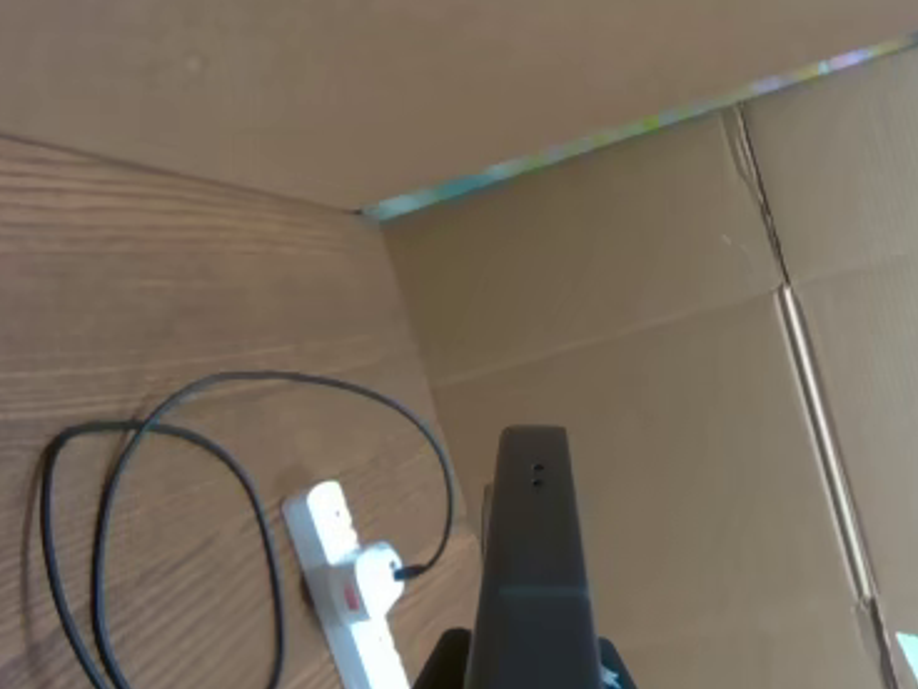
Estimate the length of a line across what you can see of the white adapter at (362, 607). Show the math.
True size ≈ 6.2 cm
Endpoints: (323, 622), (400, 594)
Size in pixels = √((400 - 323)² + (622 - 594)²) = 82 px
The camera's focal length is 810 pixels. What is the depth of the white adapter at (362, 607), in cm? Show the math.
Distance from the camera = focal length · true size / size in pixels = 810 · 6.2 / 82 = 61.2 cm
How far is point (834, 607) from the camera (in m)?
0.949
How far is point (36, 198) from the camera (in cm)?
46.0
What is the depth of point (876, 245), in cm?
89.0
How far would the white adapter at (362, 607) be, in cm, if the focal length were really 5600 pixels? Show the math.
Distance from the camera = focal length · true size / size in pixels = 5600 · 6.2 / 82 = 423.4 cm
